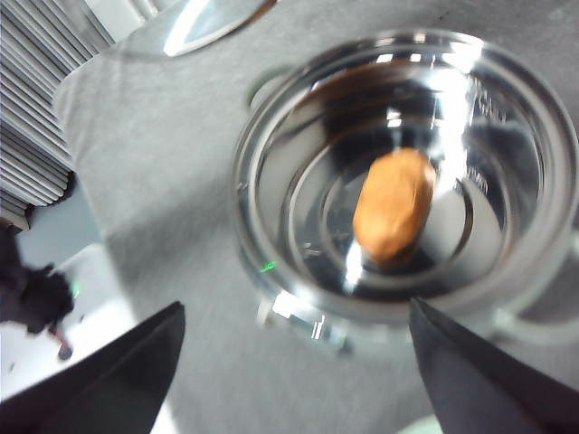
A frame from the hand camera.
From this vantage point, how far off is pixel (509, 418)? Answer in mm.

76 mm

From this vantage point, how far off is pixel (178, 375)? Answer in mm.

405 mm

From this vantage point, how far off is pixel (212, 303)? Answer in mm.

428 mm

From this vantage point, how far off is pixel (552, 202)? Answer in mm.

253 mm

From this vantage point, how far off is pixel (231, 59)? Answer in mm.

576 mm

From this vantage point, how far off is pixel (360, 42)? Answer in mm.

339 mm

